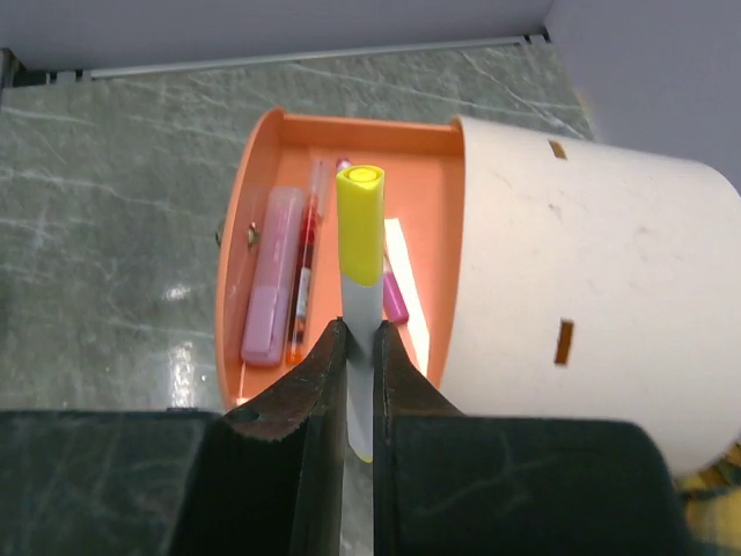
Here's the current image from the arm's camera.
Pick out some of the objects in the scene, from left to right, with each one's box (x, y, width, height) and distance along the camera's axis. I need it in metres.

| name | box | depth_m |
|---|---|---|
| pink eraser | [241, 186, 65, 181] | 0.256 |
| red pen | [285, 160, 44, 205] | 0.302 |
| purple pen | [383, 255, 26, 69] | 0.274 |
| white strip | [384, 219, 46, 157] | 0.291 |

